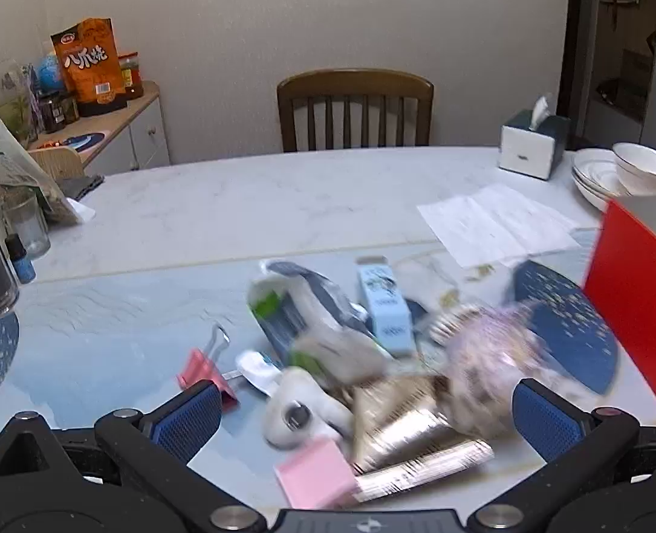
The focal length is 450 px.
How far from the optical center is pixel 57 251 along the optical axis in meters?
0.453

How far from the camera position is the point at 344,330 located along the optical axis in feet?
0.863

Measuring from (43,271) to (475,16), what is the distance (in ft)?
2.528

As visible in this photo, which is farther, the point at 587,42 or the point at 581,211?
the point at 587,42

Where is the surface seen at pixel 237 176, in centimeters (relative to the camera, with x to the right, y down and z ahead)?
(-11.9, -11.7, 57.6)

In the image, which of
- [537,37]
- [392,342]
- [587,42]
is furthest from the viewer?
[587,42]

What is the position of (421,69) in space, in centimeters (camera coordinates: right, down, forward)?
(16.2, -35.7, 74.5)

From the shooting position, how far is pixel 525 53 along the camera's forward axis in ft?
2.349

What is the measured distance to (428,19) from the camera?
0.692m

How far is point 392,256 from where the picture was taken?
39.9cm

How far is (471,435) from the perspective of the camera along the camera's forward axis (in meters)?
0.242

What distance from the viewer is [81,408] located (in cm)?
27.5

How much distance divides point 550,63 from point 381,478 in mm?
811

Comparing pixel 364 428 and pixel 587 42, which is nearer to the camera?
pixel 364 428

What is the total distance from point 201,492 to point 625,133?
1.289 m

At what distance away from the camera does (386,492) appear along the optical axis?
0.225 m

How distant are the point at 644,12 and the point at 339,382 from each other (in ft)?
3.897

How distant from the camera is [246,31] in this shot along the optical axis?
0.710 metres

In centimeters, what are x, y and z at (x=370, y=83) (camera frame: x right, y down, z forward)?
(7.0, -31.8, 73.3)

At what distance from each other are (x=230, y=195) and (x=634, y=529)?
1.726ft

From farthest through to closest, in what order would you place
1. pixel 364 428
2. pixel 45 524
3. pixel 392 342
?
pixel 392 342
pixel 364 428
pixel 45 524

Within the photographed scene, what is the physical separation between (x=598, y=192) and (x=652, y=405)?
0.259 meters

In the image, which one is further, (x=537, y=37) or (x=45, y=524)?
(x=537, y=37)
